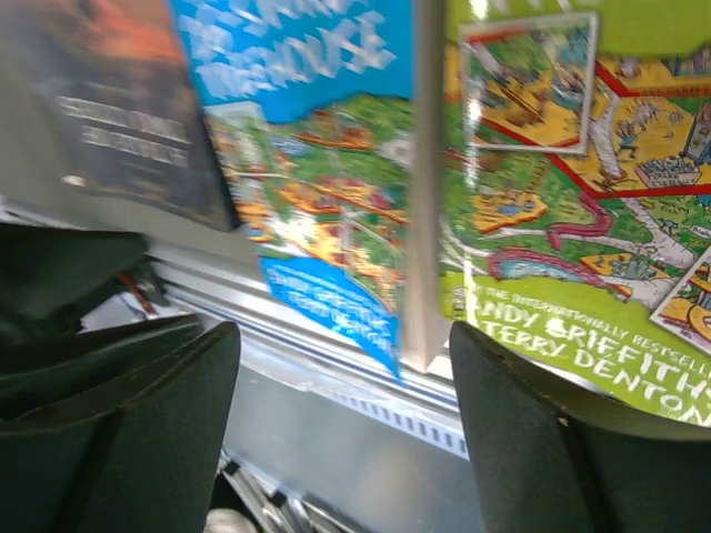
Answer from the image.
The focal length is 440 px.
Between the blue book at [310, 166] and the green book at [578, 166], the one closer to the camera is the green book.
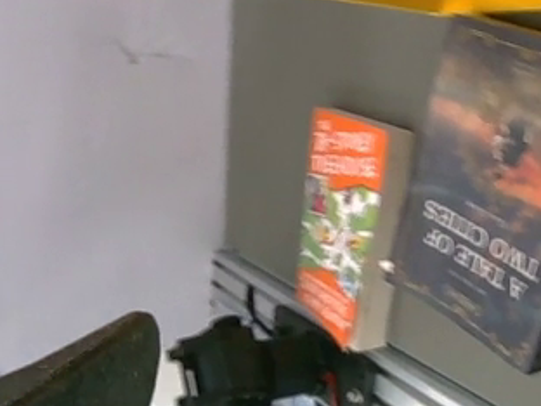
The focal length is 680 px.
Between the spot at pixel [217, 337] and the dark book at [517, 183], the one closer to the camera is the dark book at [517, 183].
